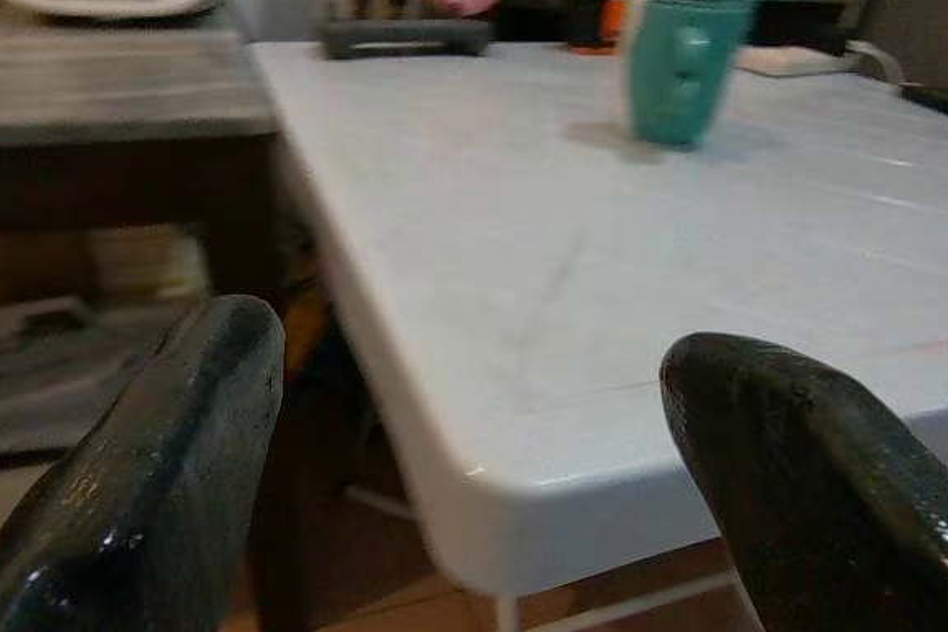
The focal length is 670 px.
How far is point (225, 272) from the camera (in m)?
0.593
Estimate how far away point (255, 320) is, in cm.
9.1
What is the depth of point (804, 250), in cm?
34.3
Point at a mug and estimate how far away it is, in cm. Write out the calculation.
Pixel: (684, 40)
Opposite edges: (625, 68), (728, 73)
Apparent size = sqrt((728 - 625)^2 + (73 - 68)^2) = 103 px
True size ≈ 6.8 cm
Depth = focal length * true size / apparent size = 670 * 6.8 / 103 = 44.2 cm
